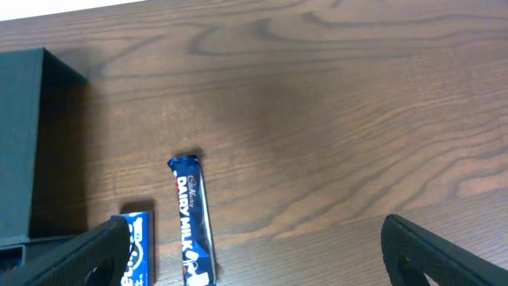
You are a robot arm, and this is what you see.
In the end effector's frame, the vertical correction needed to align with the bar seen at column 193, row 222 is 113 mm down.
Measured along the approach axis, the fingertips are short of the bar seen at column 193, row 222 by 132 mm.
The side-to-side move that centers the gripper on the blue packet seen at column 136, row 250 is 116 mm left.
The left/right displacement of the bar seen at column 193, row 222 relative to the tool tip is 60 mm left.
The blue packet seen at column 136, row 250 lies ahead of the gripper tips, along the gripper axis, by 116 mm.
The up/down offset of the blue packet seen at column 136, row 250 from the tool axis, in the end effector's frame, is 136 mm down.
